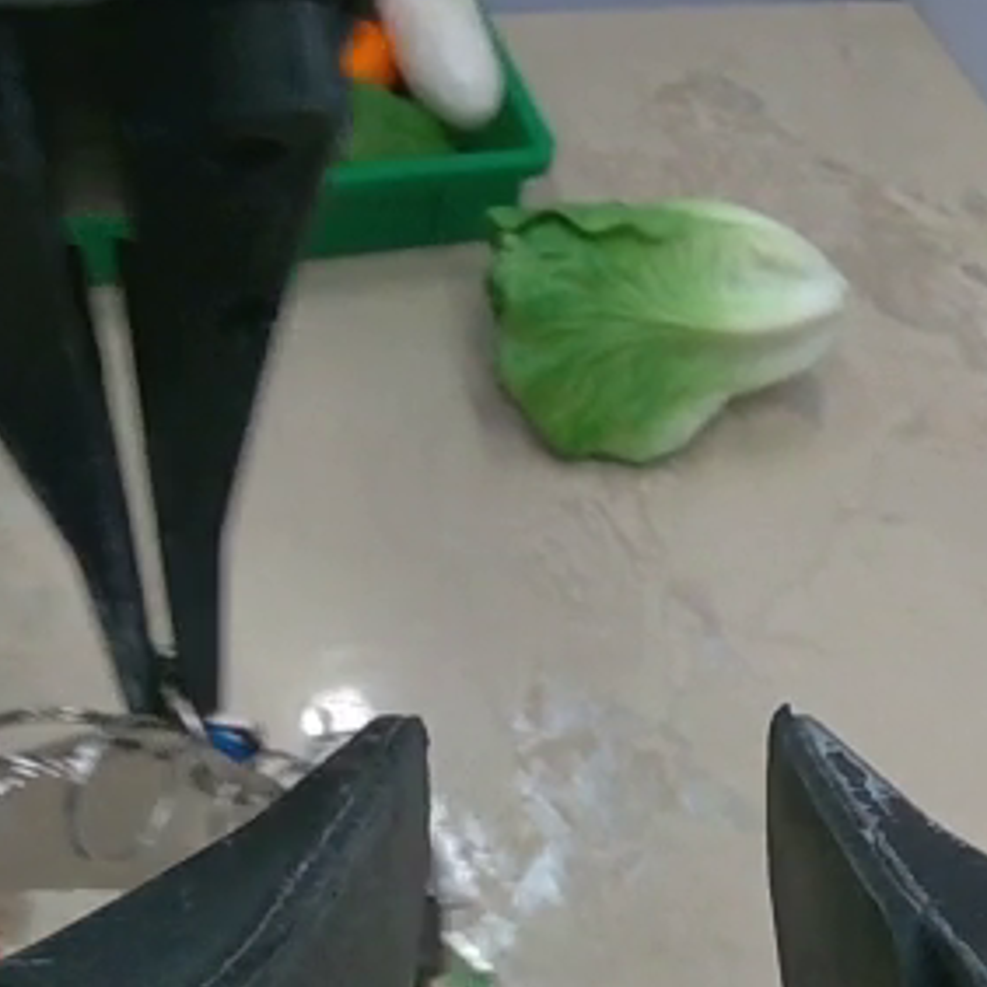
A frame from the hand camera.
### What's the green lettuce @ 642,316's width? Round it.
5 inches

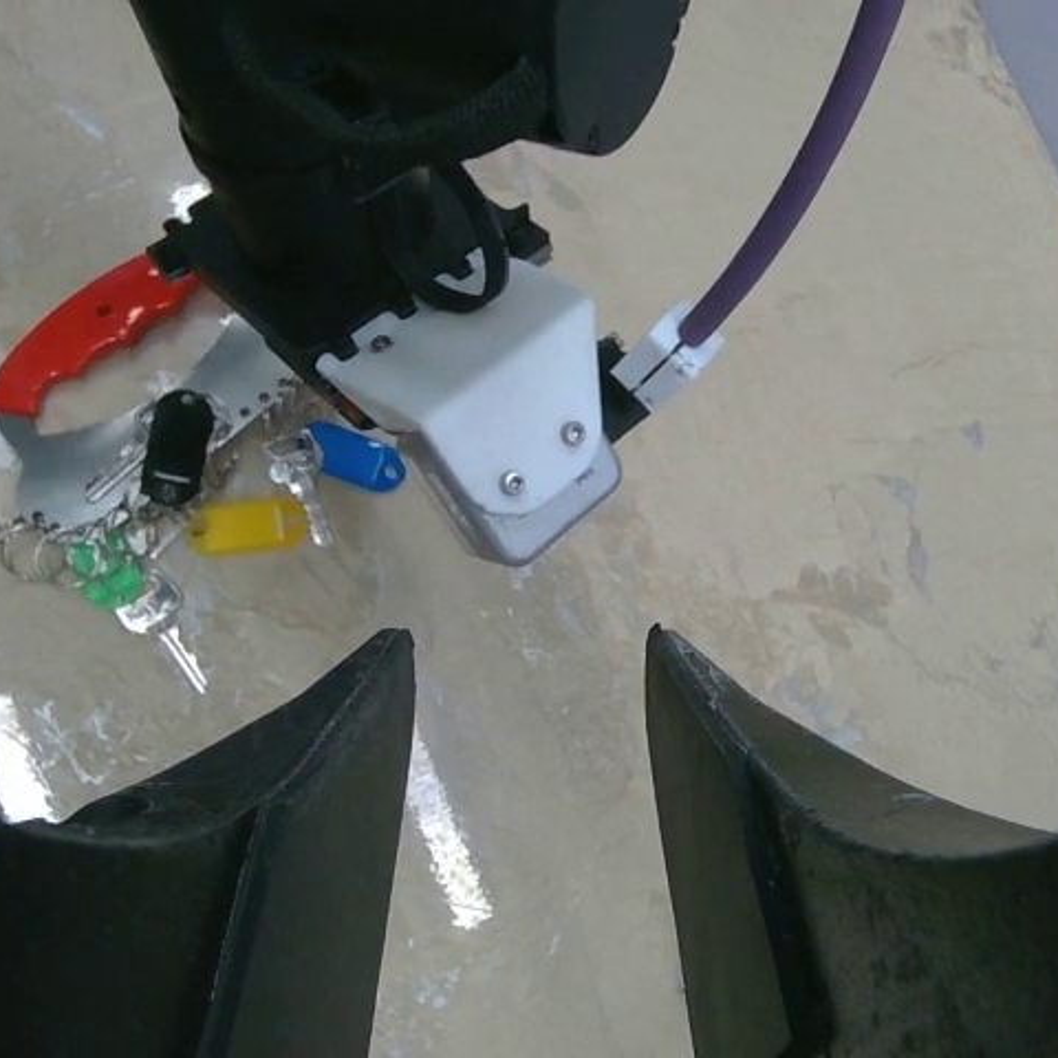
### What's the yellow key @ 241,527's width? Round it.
1 inch

